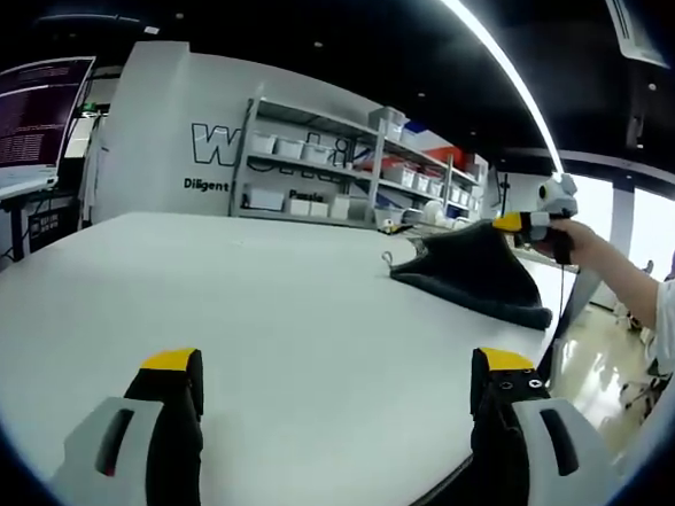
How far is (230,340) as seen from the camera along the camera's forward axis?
0.628 feet

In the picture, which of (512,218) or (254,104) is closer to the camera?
(512,218)

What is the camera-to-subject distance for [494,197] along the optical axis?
492.1 centimetres

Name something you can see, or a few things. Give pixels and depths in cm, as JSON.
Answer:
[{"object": "dark grey towel", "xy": [473, 275], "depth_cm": 36.8}]

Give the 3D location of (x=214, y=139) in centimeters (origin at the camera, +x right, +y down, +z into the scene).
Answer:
(-138.7, -126.7, 225.9)

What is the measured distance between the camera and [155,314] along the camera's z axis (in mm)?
190

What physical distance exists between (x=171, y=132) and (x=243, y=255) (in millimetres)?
2534

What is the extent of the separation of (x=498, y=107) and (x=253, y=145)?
3666mm

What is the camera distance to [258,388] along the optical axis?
0.470ft

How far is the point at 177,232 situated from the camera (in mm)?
579

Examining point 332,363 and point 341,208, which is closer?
point 332,363

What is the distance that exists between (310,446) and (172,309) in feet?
0.654

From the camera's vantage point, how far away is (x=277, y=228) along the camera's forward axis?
0.943 meters

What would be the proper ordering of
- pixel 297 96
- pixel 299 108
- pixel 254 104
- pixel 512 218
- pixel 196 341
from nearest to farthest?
1. pixel 196 341
2. pixel 512 218
3. pixel 254 104
4. pixel 299 108
5. pixel 297 96

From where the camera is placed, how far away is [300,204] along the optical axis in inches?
104.13

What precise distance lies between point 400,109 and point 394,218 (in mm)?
1932

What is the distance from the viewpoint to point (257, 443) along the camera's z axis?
0.097 metres

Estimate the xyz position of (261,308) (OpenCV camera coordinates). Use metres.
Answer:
(-0.088, 0.064, 0.266)
